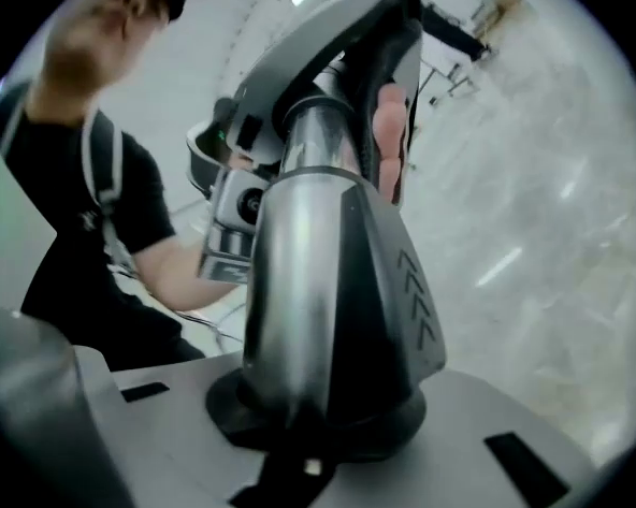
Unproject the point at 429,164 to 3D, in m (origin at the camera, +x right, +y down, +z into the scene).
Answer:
(1.034, -0.841, 1.238)

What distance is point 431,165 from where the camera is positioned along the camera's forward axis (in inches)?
46.73

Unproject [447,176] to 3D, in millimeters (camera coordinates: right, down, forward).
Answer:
(846, -514, 843)

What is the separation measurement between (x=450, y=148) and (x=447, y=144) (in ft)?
0.507

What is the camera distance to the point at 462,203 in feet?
1.998

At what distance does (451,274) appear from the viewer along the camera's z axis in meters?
0.509

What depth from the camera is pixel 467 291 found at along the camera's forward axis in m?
0.404

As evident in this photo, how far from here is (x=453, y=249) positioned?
0.558 metres

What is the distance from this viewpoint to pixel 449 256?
56.6 centimetres

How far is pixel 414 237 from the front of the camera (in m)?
0.940

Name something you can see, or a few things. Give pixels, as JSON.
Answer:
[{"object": "silver wand", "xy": [301, 263]}]

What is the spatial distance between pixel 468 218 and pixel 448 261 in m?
0.212

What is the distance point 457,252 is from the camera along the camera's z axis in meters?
0.532

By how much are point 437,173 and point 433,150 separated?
559 mm
